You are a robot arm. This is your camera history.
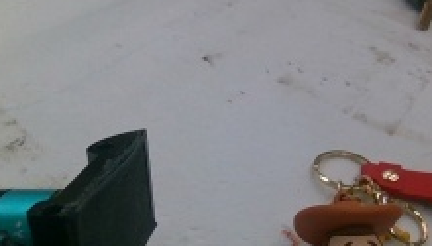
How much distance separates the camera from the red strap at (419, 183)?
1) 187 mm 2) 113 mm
1
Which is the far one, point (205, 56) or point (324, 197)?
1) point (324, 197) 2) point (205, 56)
2
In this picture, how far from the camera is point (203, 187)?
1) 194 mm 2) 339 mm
1
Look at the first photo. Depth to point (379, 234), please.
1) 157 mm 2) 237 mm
1
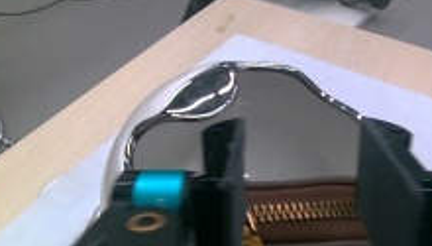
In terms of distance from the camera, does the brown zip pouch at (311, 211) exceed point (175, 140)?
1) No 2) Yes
1
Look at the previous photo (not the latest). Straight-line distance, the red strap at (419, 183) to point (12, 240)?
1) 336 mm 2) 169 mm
2
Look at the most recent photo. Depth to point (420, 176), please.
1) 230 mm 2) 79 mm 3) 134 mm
2
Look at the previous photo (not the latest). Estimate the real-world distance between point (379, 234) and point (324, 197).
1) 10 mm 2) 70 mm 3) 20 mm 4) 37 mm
4
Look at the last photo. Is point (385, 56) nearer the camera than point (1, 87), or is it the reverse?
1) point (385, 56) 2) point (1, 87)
1
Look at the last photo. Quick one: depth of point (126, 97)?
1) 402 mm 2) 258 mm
1
